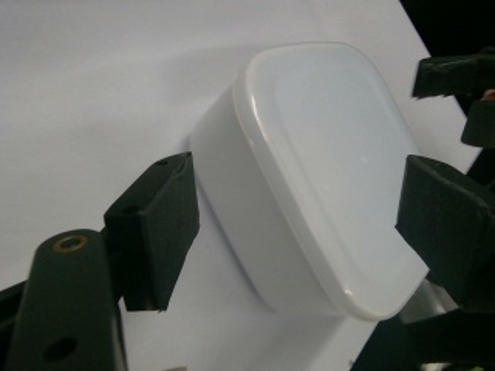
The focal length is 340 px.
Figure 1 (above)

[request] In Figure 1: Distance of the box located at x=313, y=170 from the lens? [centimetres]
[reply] Roughly 13.3 centimeters.
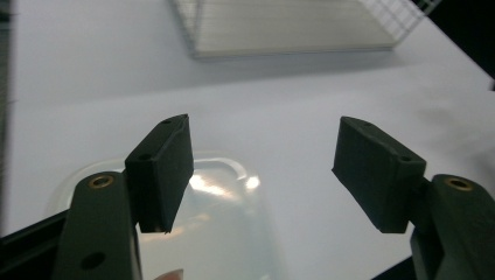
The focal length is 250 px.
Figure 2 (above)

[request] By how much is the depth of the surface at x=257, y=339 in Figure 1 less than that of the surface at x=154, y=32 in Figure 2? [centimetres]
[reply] 15.3 centimeters.
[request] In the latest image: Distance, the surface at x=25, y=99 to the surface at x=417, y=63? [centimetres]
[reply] Roughly 60.2 centimeters.
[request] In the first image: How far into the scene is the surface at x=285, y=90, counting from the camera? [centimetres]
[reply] Roughly 13.8 centimeters.
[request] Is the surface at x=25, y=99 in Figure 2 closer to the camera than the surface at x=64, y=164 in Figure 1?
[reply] No.
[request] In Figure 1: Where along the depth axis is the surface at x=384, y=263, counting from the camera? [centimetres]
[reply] Roughly 13.9 centimeters.
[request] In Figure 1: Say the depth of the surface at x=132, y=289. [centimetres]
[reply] Roughly 8.0 centimeters.
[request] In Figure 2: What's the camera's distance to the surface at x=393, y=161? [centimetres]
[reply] Roughly 7.7 centimeters.
